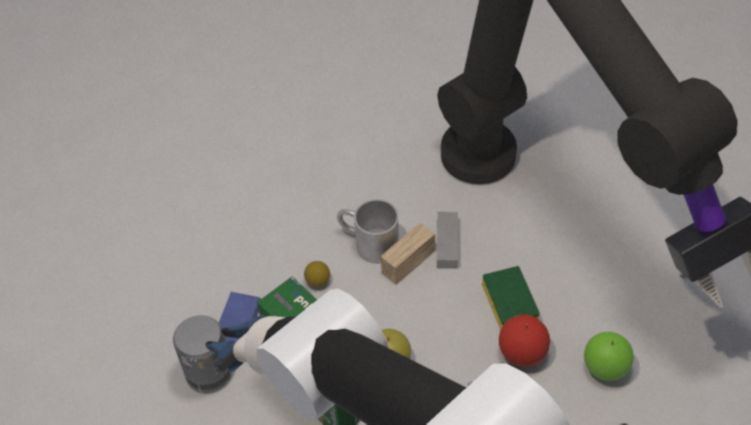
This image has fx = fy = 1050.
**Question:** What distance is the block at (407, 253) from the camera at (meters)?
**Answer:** Maybe 1.68m.

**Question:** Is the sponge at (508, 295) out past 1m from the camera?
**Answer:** yep

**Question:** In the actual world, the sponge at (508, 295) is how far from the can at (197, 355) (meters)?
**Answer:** The distance is about 0.49m.

